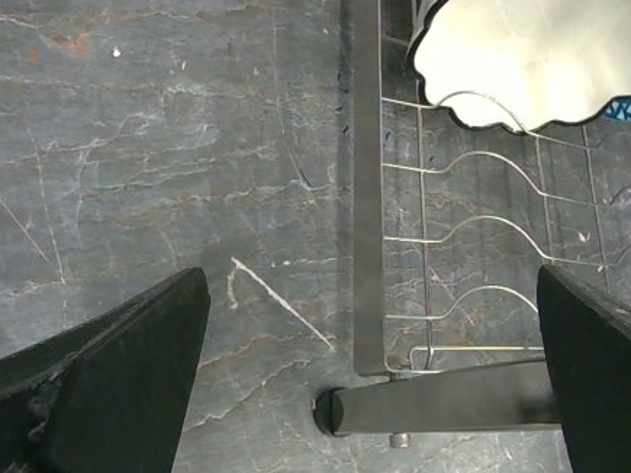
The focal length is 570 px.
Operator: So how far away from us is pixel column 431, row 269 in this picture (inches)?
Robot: 12.8 inches.
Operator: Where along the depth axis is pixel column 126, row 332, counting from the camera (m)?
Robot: 0.106 meters.
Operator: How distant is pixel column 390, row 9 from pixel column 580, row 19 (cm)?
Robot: 12.7 centimeters.
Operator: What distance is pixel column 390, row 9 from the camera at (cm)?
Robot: 36.5 centimeters.
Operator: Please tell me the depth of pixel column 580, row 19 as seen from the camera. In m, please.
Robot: 0.286 meters.
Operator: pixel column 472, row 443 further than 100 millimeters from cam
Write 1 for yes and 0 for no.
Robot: 1
